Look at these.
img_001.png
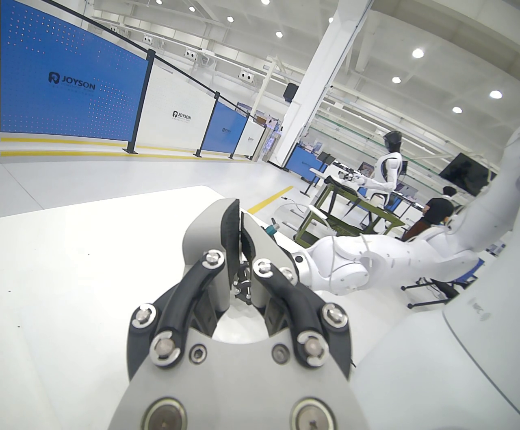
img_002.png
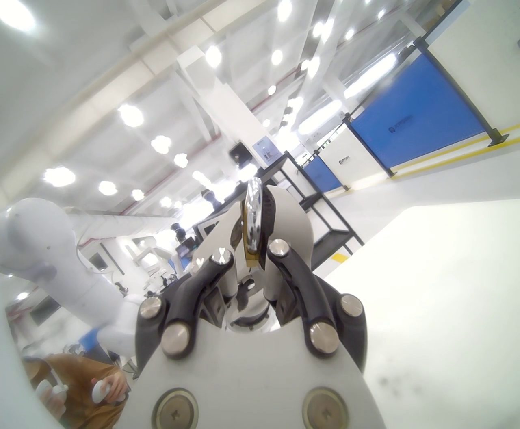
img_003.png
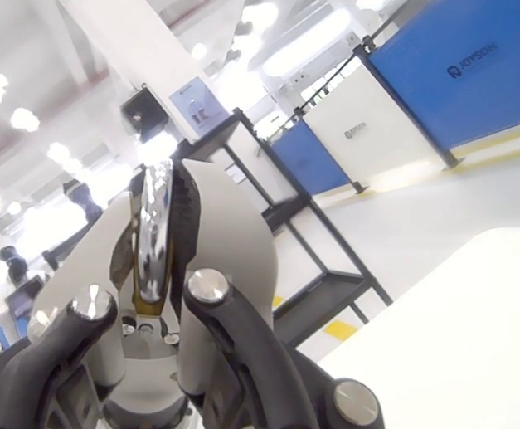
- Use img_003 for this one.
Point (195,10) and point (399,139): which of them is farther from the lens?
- Between point (195,10) and point (399,139), the object deeper in the scene is point (195,10).
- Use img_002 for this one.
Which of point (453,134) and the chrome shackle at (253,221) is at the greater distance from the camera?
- Comparing the chrome shackle at (253,221) and point (453,134), the more distant object is point (453,134).
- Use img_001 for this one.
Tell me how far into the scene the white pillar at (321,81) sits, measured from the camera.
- Seen from the camera, the white pillar at (321,81) lies at a depth of 10.6 feet.
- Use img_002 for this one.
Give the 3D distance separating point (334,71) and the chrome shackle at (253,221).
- The distance from point (334,71) to the chrome shackle at (253,221) is 20.5 feet.
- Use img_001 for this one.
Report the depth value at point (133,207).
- The scene depth at point (133,207) is 1.7 feet.
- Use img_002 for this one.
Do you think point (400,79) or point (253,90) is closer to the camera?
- Of point (400,79) and point (253,90), the lower depth value goes to point (400,79).
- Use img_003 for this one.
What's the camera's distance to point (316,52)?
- As far as I can tell, point (316,52) is 18.5 feet from the camera.
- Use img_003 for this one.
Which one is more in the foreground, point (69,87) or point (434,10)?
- For point (69,87) versus point (434,10), closer to the camera is point (434,10).
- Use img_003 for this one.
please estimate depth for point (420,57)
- Point (420,57) has a depth from the camera of 9.4 feet.
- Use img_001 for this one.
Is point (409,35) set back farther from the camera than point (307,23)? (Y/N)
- N
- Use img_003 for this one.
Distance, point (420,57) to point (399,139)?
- The actual distance between point (420,57) and point (399,139) is close to 2.6 feet.
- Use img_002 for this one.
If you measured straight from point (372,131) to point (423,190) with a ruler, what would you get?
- The straight-line distance between point (372,131) and point (423,190) is 3.8 feet.
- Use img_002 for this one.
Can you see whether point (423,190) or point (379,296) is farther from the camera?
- Of point (423,190) and point (379,296), the one farther from the camera is point (423,190).
